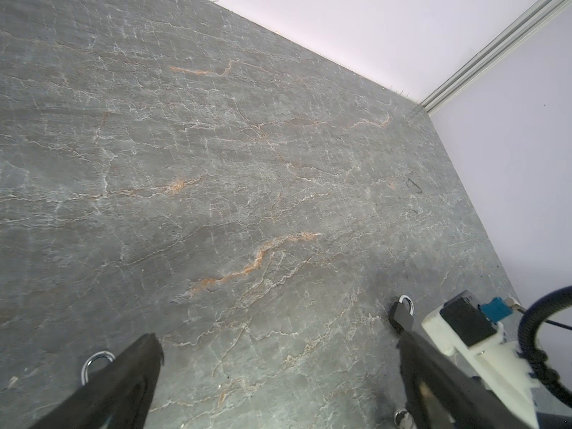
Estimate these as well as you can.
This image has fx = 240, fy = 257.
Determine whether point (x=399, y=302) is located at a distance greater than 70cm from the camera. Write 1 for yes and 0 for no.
0

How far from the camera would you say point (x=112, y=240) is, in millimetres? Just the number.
202

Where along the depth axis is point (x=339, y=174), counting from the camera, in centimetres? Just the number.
39.8

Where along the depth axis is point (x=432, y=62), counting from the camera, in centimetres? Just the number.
66.3

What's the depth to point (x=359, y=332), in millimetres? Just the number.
293

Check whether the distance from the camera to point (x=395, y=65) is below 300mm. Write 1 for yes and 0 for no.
0

